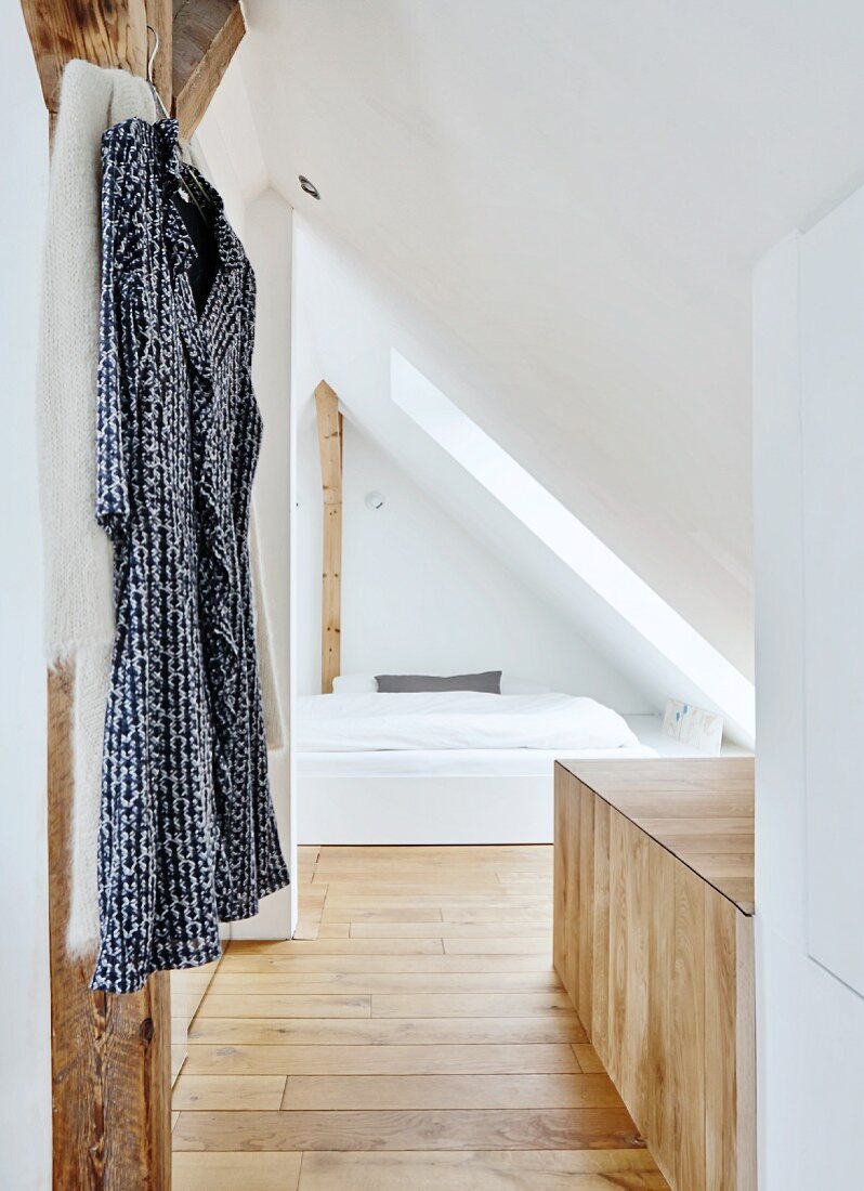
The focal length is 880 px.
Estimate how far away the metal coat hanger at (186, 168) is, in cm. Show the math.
Opposite edges: (152, 25), (197, 221)
Real size ~ 27.0 cm
Size in the image = sqrt((197 - 152)**2 + (221 - 25)**2) = 201 px
Depth = focal length * real size / size in the image = 880 * 27.0 / 201 = 118.2 cm
